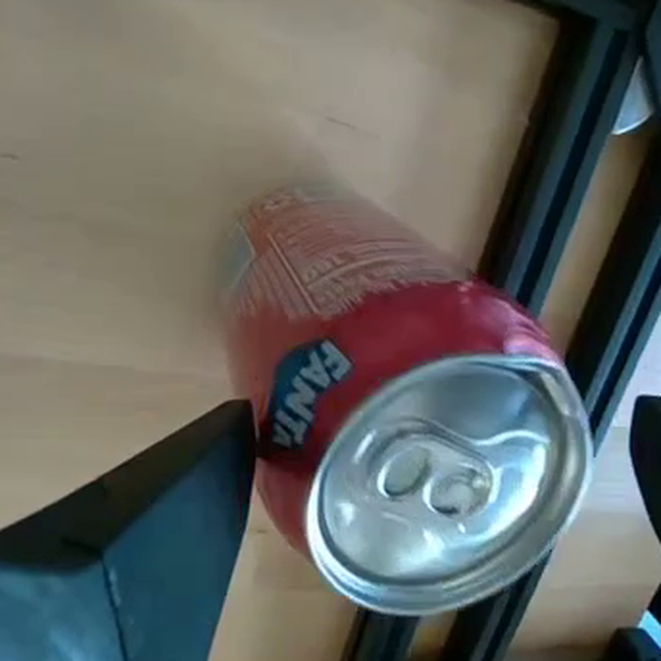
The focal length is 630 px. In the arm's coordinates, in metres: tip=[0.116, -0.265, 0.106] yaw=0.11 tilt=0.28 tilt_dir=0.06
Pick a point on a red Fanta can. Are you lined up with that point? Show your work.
Red Fanta can: at (391, 433)
Where the gripper would land: (444, 432)
Gap right in the image ~ -0.011 m
Gap up in the image ~ 0.002 m
Image right, in the arm's axes = (cos(yaw), sin(yaw)) = (cos(0.11), sin(0.11)) = (0.994, 0.110)
Image up, in the arm's axes = (-sin(yaw), cos(yaw)) = (-0.110, 0.994)
Move = gap right * image right + gap up * image up = -0.011 * (0.994, 0.110) + 0.002 * (-0.110, 0.994) = (-0.011, 0.001) m
Target = tip + move = (0.116, -0.265) + (-0.011, 0.001) = (0.105, -0.264) m
Distance to move = sqrt((-0.011)**2 + 0.001**2) = 0.011 m
Lined up (within 0.02 m)? 0.011 < 0.02, so yes
